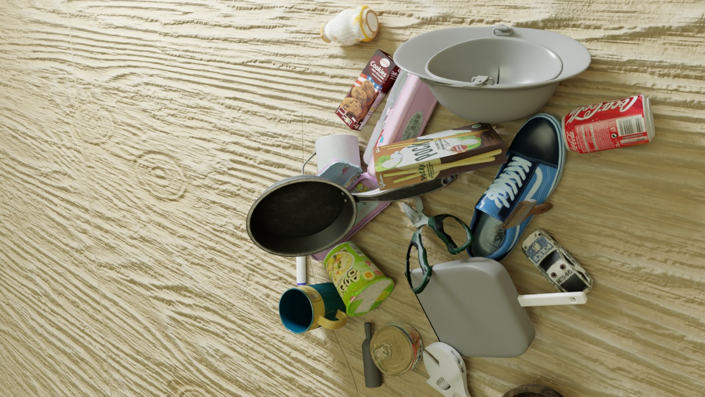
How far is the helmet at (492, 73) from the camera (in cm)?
74.8
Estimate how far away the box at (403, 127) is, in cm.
87.0
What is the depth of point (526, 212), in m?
0.696
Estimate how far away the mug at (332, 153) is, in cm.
93.3
